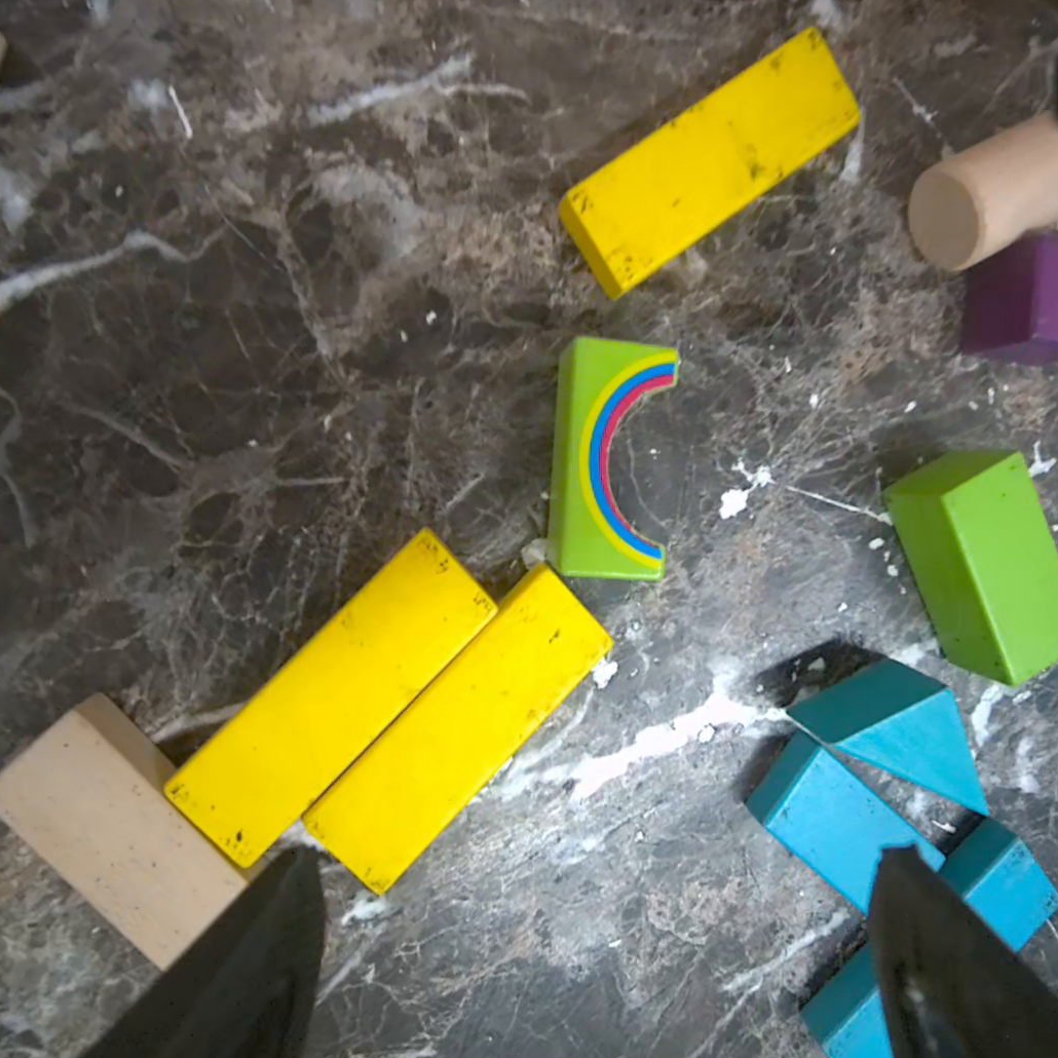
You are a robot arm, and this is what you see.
- Suppose the beige wooden cylinder at pixel 1031,173 stays put and the yellow wooden bar at pixel 538,647 gets nudged toward it. Seen from the camera, does the yellow wooden bar at pixel 538,647 slide right or left?
= right
- If the gripper ignored the item closer to the image's bottom edge, which of the beige wooden cylinder at pixel 1031,173 or the wooden plank at pixel 80,793 would it pick?
= the beige wooden cylinder
- If this photo were rotated 180 degrees, would the yellow wooden bar at pixel 538,647 end up to the left or right of the beige wooden cylinder at pixel 1031,173?
= right
